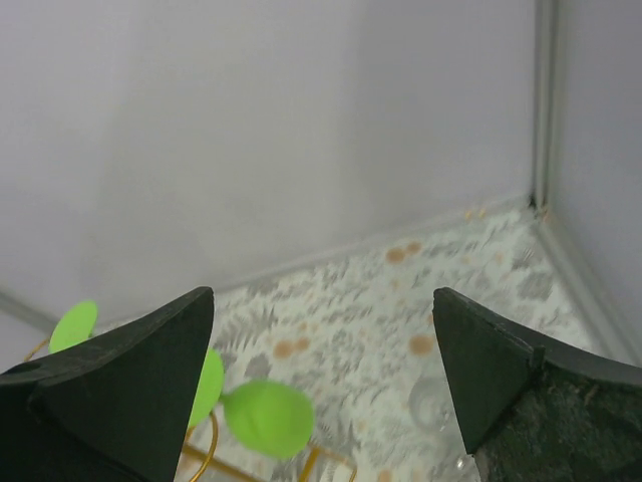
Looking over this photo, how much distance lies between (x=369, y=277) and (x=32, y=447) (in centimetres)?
74.8

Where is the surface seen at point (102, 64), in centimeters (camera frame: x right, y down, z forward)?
(-31.3, -25.5, 54.8)

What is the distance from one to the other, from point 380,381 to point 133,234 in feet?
1.847

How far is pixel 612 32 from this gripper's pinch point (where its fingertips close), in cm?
49.0

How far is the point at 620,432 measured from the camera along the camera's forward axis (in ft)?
0.182

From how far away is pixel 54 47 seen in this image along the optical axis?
52.6cm

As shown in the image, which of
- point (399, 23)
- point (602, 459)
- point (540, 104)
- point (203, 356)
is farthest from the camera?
point (540, 104)

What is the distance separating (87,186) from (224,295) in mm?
365

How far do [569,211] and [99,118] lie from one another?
0.805 metres

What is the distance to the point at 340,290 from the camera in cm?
80.2

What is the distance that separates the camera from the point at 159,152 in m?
0.659

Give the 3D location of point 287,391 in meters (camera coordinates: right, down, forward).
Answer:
(-0.043, 0.168, 0.452)

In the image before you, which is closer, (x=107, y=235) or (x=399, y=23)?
(x=399, y=23)

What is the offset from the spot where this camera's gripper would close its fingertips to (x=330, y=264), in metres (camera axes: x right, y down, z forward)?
(0.014, 0.023, 0.705)

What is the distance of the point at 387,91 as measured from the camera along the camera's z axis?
0.609 m

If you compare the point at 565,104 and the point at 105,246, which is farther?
the point at 105,246

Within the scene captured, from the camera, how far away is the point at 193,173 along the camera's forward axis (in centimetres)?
69.7

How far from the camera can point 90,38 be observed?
52.1 cm

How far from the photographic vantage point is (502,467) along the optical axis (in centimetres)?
9.1

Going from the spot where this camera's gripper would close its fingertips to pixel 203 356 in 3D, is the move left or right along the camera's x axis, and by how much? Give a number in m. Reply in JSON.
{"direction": "left", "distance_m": 0.042}

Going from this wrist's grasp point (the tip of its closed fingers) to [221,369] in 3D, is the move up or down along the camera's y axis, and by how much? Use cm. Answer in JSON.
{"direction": "down", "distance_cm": 9.6}

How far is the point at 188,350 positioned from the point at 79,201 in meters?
0.740

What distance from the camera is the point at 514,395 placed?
0.085 meters

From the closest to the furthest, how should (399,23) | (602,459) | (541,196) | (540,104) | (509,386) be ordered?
(602,459) → (509,386) → (399,23) → (540,104) → (541,196)

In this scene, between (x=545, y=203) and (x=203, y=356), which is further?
(x=545, y=203)

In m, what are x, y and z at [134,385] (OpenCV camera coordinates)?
(-0.043, 0.031, 0.088)

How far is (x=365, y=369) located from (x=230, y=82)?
51.0cm
